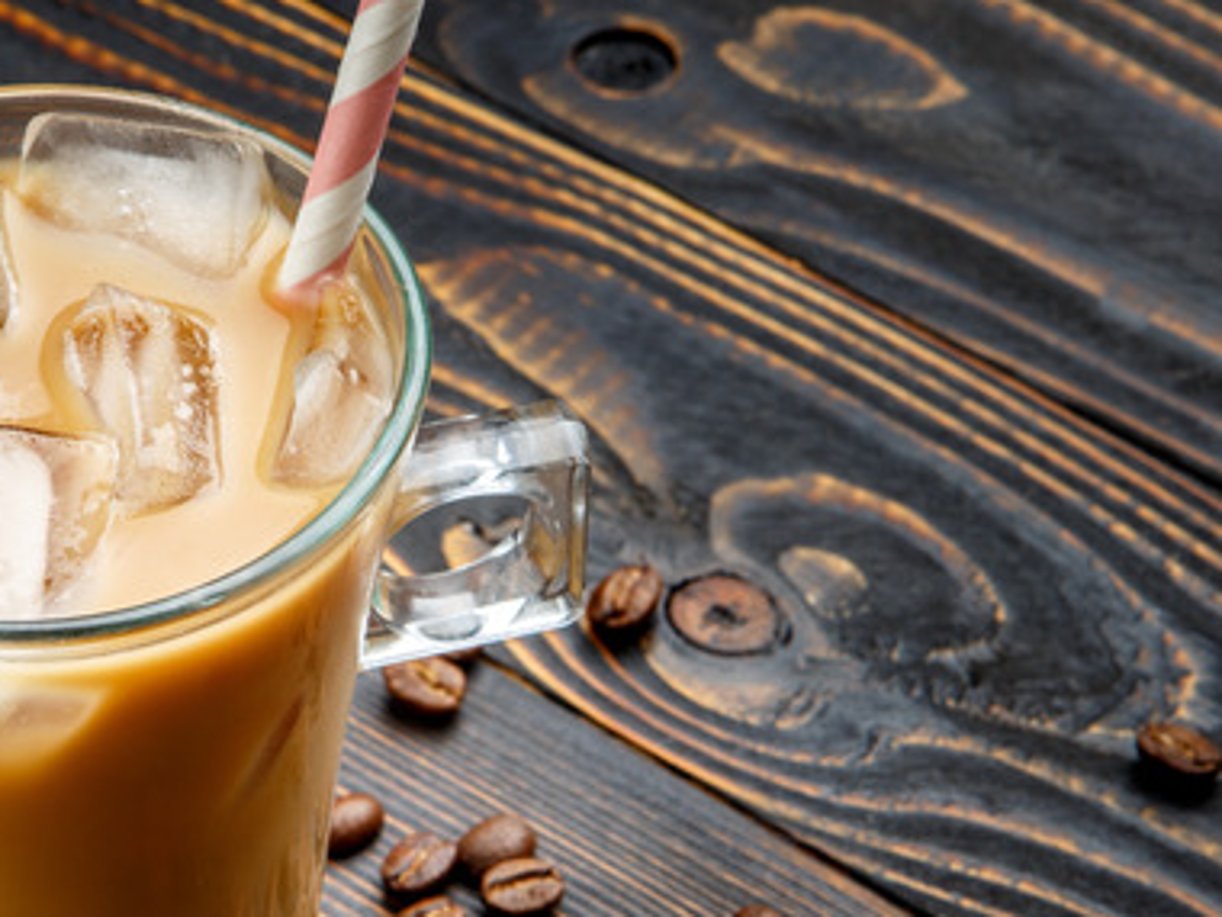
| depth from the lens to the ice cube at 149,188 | 438 mm. |
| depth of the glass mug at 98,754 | 409 mm. |
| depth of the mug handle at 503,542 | 474 mm. |
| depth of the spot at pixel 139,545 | 410 mm. |
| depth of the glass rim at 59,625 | 387 mm. |
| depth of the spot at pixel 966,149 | 614 mm. |
